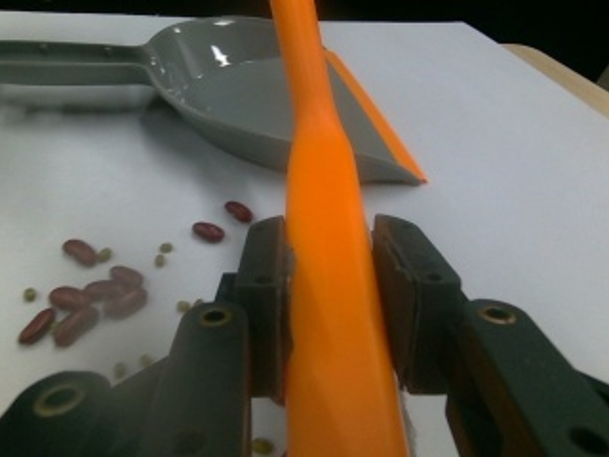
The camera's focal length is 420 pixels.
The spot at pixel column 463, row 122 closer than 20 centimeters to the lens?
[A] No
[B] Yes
A
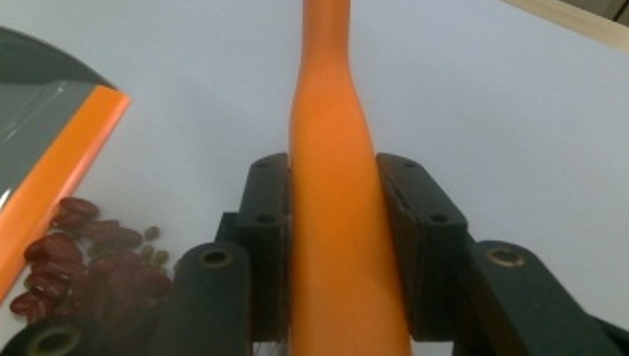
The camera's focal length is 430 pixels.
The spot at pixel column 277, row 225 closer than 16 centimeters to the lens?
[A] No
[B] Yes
B
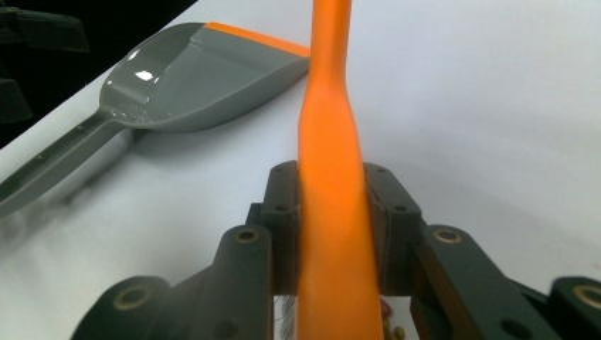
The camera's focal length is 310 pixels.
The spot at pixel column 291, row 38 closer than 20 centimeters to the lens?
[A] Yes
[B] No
B
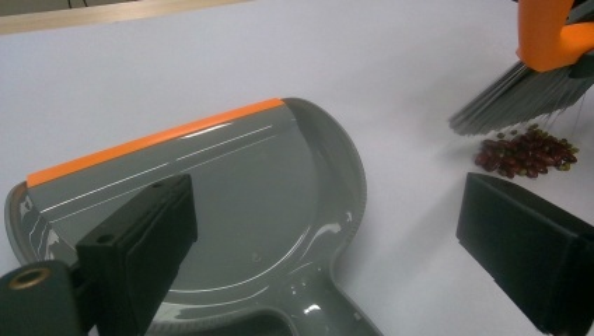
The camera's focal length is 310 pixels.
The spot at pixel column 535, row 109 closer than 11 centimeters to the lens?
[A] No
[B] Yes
A
